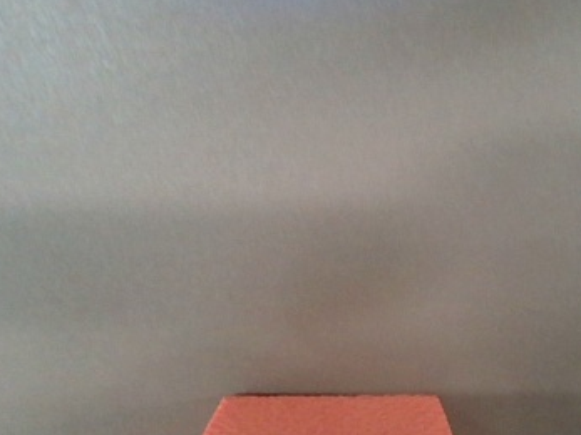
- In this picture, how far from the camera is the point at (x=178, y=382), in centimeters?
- 17.8 centimeters.
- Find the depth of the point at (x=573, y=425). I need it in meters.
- About 0.164 meters from the camera.
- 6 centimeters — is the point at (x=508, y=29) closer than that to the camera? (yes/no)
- No
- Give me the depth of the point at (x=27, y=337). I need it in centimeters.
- Looks like 18.3 centimeters.
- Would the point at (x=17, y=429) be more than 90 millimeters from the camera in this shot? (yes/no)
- Yes
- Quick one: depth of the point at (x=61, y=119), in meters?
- Its depth is about 0.169 meters.
